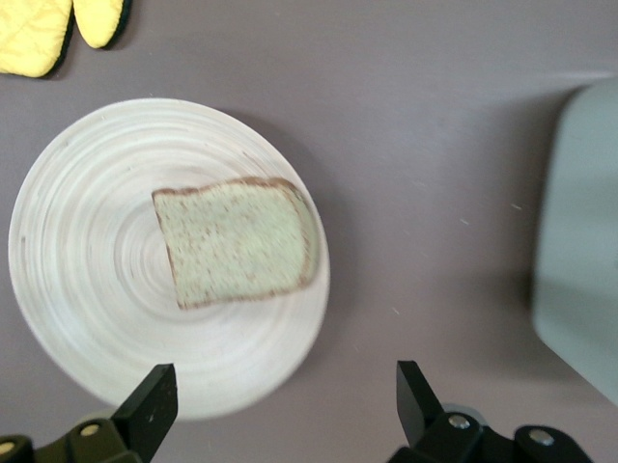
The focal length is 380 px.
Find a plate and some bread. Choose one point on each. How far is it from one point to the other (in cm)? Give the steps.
Plate: at (91, 274), depth ~ 37.5 cm
Bread: at (241, 236), depth ~ 33.0 cm
Difference in the image plane ~ 16.6 cm
Depth difference = 37.5 - 33.0 = 4.5 cm
Straight-line distance = sqrt(difference in the image plane**2 + depth difference**2) = sqrt(16.6**2 + 4.5**2) = 17.2 cm
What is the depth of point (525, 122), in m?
0.333
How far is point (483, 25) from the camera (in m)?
0.324
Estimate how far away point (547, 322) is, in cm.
31.9
